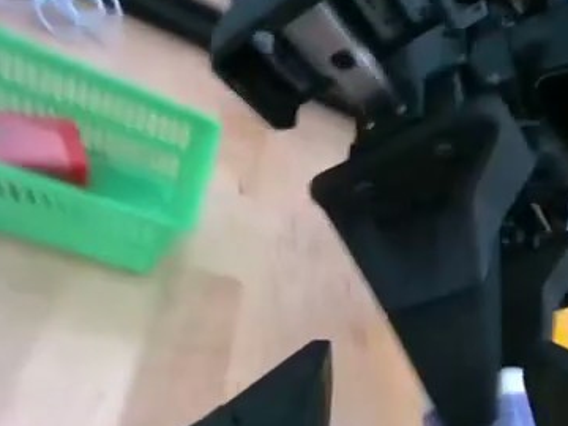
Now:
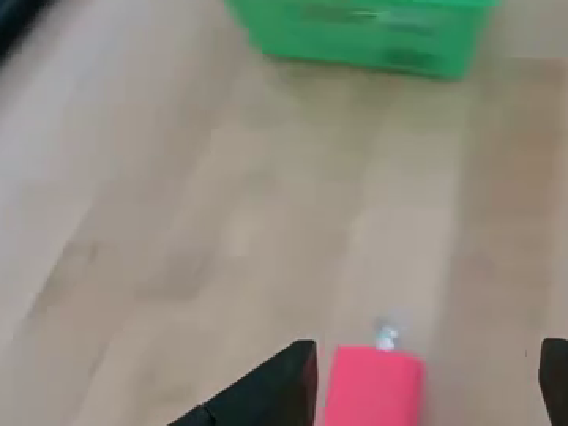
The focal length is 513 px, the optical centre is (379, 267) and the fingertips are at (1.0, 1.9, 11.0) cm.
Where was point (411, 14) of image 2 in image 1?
[114, 219]
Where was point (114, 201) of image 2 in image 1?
out of view
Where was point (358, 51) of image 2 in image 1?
[48, 234]
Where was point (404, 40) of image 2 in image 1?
[100, 235]
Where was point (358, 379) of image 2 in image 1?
out of view
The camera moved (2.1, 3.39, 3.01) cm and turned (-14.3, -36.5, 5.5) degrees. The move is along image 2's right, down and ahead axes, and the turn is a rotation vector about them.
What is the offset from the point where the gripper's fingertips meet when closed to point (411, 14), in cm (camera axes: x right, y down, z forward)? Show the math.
Same point in image 1: (114, 219)
Lens distortion: small
With the camera's turn undone = (114, 219) rotated by (14.3, 36.5, -5.5) degrees = (450, 102)
Parallax in y = 102 - 14 = 88 px
Pixels from centre = 102 - 267 = -165 px
Depth = (focal length · move down - pixels from centre · move ahead) / parallax = (513 · 3.39 - (-165) · 3.01) / 88 = (1739.07 - (-496.65)) / 88 = 2235.72 / 88 = 25.4 cm
Right of the camera = (x - centre x) · depth / focal length = (411 - 379) · 25.4 / 513 = 1.6 cm
Down from the camera = (y - centre y) · depth / focal length = (14 - 267) · 25.4 / 513 = -12.5 cm
Offset = (right, down, depth) - fingertips = (1.6, -12.5, 25.4) - (1.0, 1.9, 11.0) = (0.6, -14.4, 14.4) cm
If I closed now, would that point be between the fingertips? no
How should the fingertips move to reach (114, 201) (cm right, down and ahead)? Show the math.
Same point in image 1: out of view, so can't triangulate
Estimated depth ≈ 26.7 cm
Right of the camera = (x - centre x) · depth / focal length = (114 - 379) · 26.7 / 513 = -13.8 cm
Down from the camera = (y - centre y) · depth / focal length = (201 - 267) · 26.7 / 513 = -3.4 cm
Offset = (right, down, depth) - fingertips = (-13.8, -3.4, 26.7) - (1.0, 1.9, 11.0) = (-14.8, -5.3, 15.7) cm
If I closed now, would that point be between the fingertips? no
